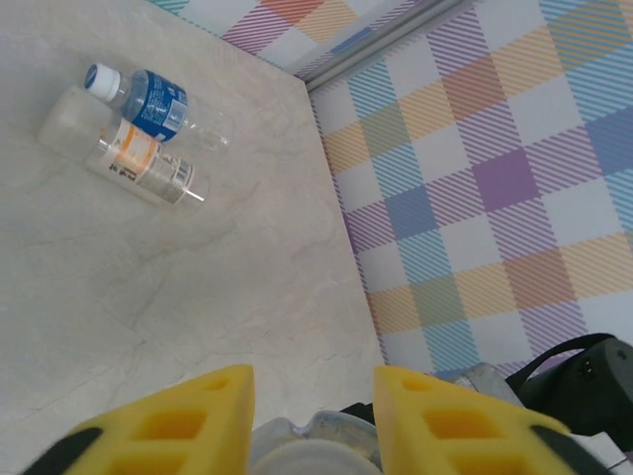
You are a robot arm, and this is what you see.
Measured from the camera, the blue-labelled bottle at [156, 102] is 39.2 centimetres away.
The image puts the orange-labelled bottle at [134, 159] at a depth of 36.1 centimetres.
When pixel [528, 105] and pixel [79, 308] are compared by distance to the camera, the closer is pixel [79, 308].
